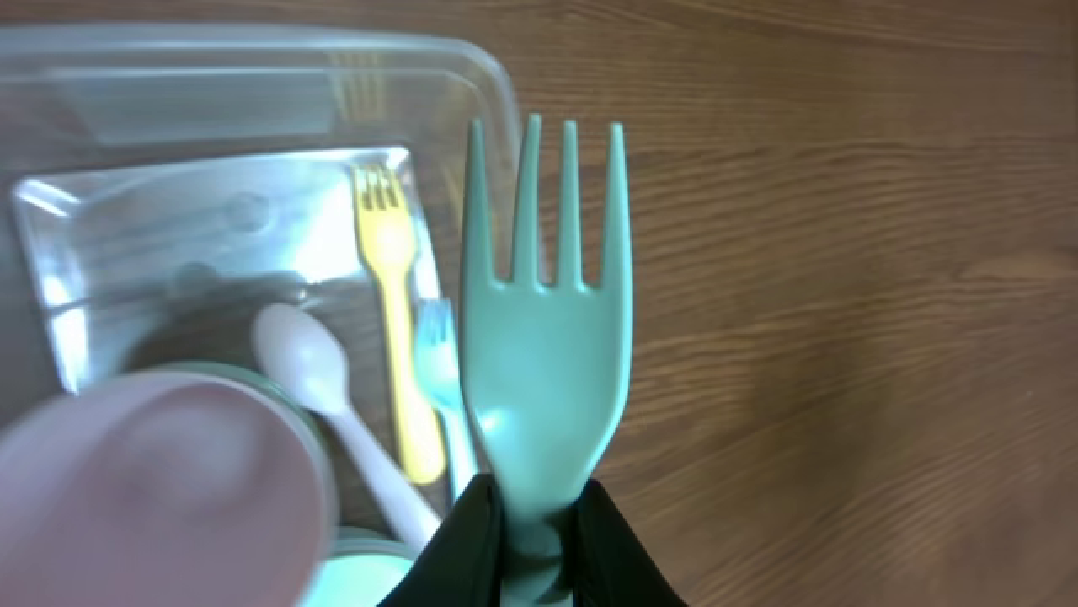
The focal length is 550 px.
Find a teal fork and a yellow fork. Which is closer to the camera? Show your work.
Teal fork: pixel (544, 331), depth: about 8.6 cm
Yellow fork: pixel (383, 220), depth: about 26.6 cm
Compare the depths: 8.6 < 26.6
Answer: teal fork
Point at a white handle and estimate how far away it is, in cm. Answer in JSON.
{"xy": [413, 520], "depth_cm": 28.1}
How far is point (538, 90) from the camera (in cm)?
31.2
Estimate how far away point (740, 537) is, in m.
0.39
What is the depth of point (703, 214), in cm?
36.8
